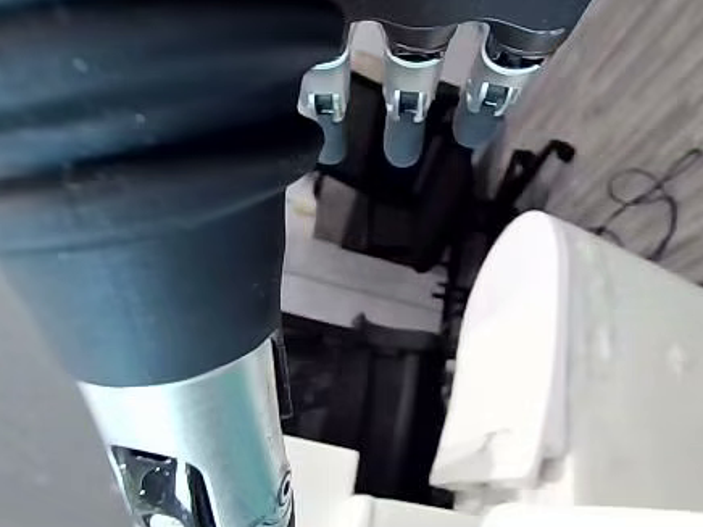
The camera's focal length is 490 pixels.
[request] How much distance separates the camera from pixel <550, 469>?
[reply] 51.6 cm
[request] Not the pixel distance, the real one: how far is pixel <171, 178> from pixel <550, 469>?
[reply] 57.1 cm
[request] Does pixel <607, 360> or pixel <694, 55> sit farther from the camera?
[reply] pixel <694, 55>
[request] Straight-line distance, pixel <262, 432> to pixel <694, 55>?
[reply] 132.3 cm
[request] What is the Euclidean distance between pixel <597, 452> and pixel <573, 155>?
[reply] 115.7 cm
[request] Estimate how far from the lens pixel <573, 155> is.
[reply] 147.3 cm
